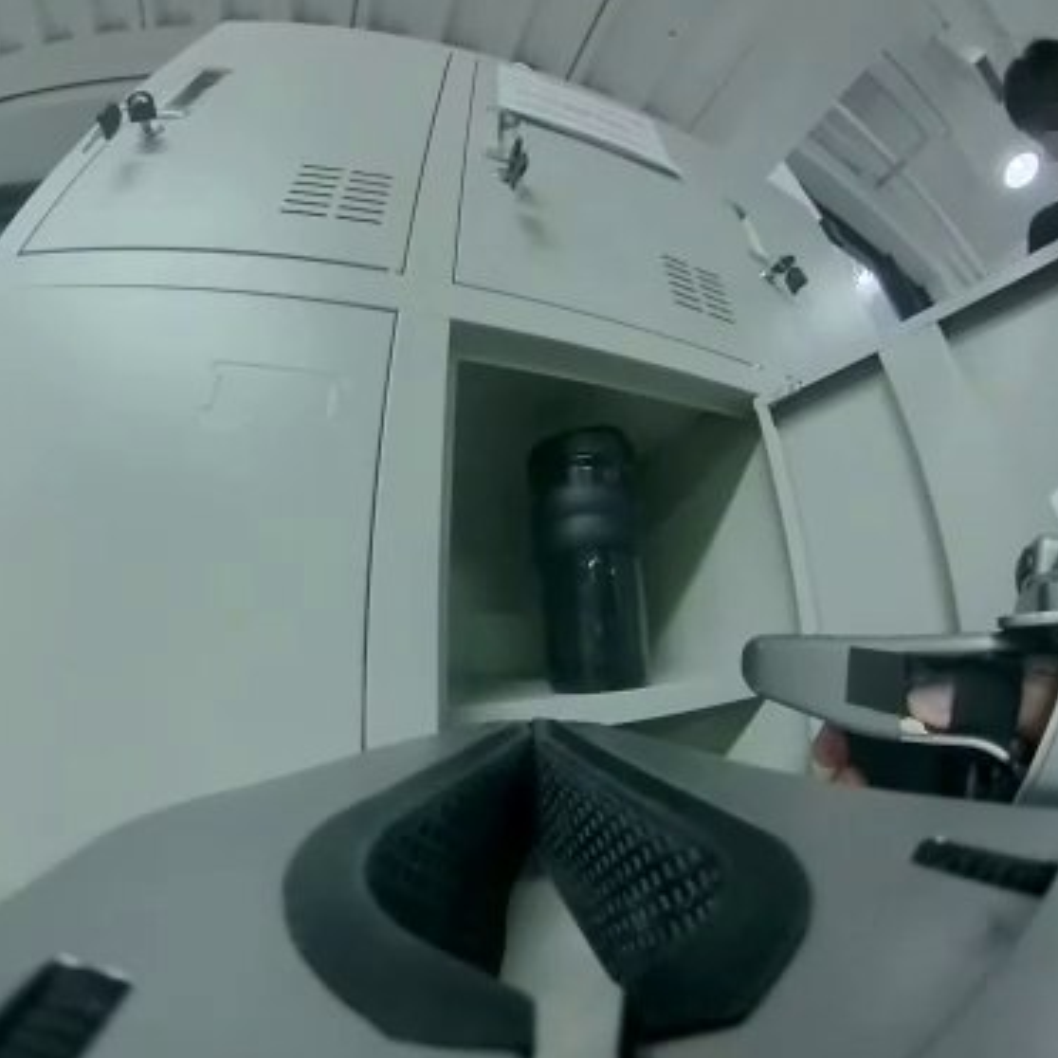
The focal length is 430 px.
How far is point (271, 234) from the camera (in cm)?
21.1
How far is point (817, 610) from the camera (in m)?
0.27
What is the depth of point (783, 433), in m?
0.31
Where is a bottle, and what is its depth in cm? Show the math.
Location: (590, 556)
Edge pixels: (537, 564), (639, 556)
Size in the image = sqrt((639 - 537)^2 + (564 - 556)^2) = 102 px
Physical size: about 7.5 cm
Depth = focal length * physical size / size in the image = 430 * 7.5 / 102 = 31.6 cm
